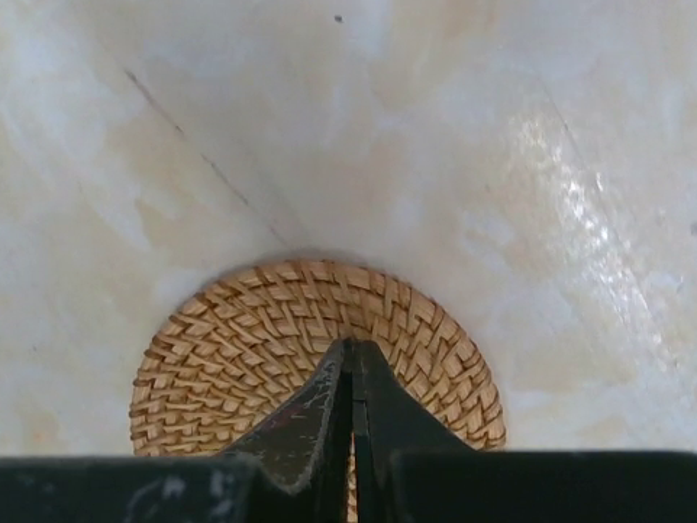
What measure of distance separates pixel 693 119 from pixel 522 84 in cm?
4.2

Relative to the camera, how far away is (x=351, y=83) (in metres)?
0.142

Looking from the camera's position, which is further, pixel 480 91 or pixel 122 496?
pixel 480 91

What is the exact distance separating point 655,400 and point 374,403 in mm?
98

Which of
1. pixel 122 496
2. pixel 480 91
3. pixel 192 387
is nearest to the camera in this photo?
pixel 122 496

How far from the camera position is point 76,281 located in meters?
0.162

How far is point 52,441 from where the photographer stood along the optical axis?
0.573 ft

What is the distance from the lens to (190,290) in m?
0.159

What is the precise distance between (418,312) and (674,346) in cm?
7.0

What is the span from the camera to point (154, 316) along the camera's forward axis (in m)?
0.162

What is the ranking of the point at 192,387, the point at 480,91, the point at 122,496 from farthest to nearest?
the point at 192,387 > the point at 480,91 > the point at 122,496

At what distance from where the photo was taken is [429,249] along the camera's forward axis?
14.9 centimetres

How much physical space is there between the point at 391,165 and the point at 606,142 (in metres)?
0.053

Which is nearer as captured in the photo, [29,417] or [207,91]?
[207,91]

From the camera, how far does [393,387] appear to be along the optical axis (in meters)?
0.106

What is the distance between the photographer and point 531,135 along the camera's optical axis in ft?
0.459

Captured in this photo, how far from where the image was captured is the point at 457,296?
0.151 meters

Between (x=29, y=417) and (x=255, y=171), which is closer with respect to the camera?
(x=255, y=171)

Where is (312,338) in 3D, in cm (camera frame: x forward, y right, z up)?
(15.4, -1.0, -2.1)

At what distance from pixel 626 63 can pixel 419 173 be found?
0.056 meters

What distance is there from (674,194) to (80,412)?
17.7 cm

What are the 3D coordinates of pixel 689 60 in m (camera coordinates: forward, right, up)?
(0.132, 0.081, 0.048)

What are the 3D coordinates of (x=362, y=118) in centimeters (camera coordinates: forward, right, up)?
(14.3, 0.4, 3.6)
